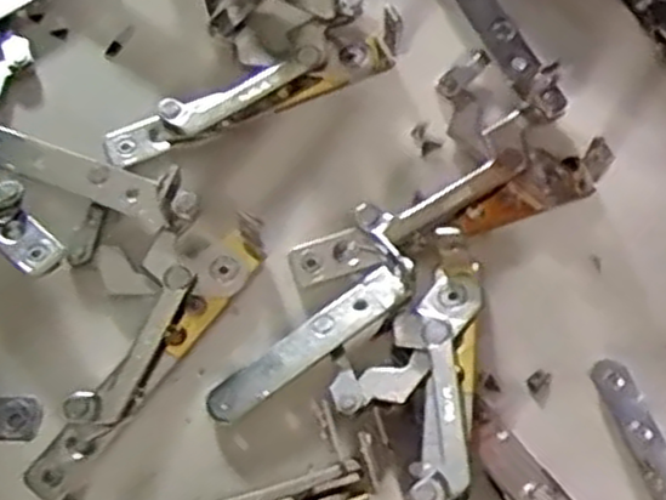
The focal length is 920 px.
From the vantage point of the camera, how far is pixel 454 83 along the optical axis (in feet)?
1.452

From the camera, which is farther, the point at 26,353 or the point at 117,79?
the point at 117,79

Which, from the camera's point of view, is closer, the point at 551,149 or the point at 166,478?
the point at 166,478

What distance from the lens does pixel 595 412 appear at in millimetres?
408

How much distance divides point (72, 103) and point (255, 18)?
98mm

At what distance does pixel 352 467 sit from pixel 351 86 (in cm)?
17.7

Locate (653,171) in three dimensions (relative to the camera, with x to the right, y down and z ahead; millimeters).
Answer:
(149, -36, 437)

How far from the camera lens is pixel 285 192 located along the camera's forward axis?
0.438m

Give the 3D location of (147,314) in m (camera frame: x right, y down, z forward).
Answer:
(-0.083, 0.029, 0.411)

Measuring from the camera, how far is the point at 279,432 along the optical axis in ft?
1.327

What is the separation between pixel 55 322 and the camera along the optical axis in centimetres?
40.5

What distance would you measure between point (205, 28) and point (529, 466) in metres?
0.253

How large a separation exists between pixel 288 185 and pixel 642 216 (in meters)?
0.165

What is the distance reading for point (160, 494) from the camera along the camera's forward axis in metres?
0.392

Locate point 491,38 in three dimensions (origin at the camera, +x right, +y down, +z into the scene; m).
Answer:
(0.075, -0.101, 0.443)

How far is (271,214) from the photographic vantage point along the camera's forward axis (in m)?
0.435

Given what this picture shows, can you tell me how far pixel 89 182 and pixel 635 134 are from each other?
0.253 meters

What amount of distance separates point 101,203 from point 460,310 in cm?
16.8

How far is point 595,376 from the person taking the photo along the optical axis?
0.412m

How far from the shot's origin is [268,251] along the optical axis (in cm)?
42.8
